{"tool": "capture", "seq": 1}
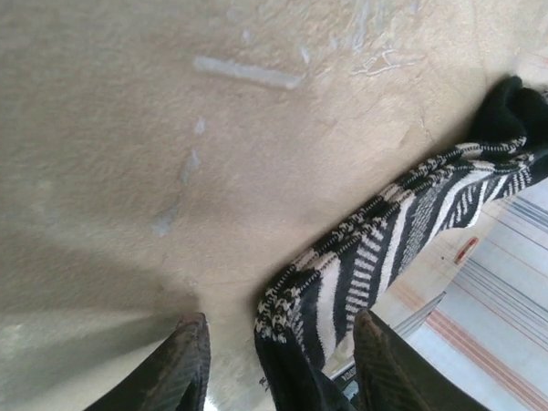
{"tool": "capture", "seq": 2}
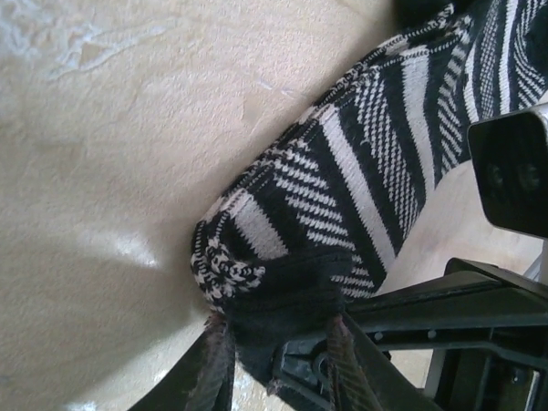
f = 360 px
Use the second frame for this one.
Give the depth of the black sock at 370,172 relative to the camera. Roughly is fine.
13 centimeters.
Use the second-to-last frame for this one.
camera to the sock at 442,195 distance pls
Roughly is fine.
15 centimeters.
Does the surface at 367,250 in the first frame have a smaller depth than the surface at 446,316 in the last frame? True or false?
False.
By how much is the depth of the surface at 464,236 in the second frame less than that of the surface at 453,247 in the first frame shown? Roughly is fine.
11 centimeters.
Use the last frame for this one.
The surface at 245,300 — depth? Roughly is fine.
9 centimeters.
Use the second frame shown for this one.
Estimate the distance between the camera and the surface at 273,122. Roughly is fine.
11 centimeters.
